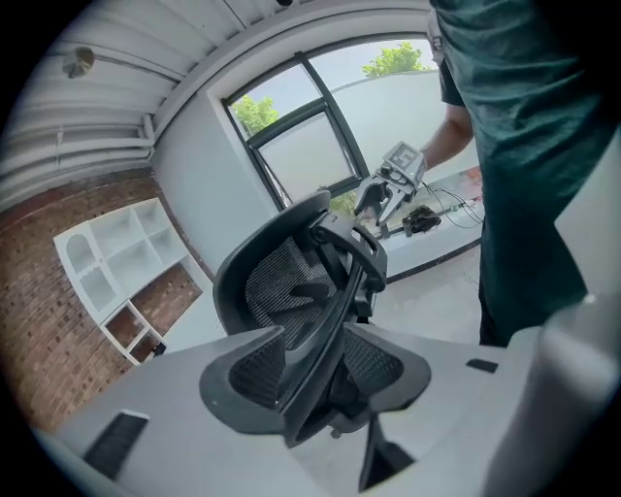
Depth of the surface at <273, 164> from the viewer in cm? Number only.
136.9

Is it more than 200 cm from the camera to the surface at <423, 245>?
No.

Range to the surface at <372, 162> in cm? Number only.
119.8

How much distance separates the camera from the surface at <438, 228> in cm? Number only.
114.0

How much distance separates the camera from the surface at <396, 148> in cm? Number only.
26.2

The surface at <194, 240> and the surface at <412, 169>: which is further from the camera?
surface at <194, 240>

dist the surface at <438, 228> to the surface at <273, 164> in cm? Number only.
176.3

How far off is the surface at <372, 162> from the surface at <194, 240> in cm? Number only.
213.6

